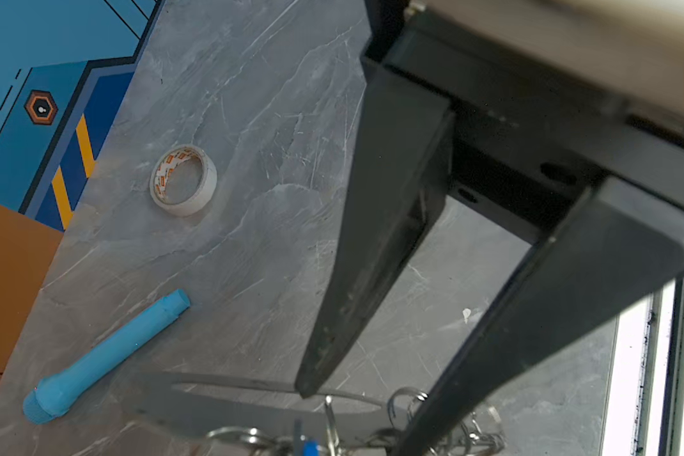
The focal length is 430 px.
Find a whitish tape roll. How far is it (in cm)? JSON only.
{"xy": [184, 153], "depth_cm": 60.7}
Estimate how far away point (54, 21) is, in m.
0.595
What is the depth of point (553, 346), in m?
0.088
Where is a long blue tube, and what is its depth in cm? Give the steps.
Location: (61, 387)
Endpoints: (28, 418), (179, 289)
Size in the image = √((179 - 28)² + (418 - 289)²) = 199 px
True size ≈ 23.4 cm
Depth = focal length · true size / size in the image = 430 · 23.4 / 199 = 50.6 cm
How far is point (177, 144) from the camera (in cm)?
63.8
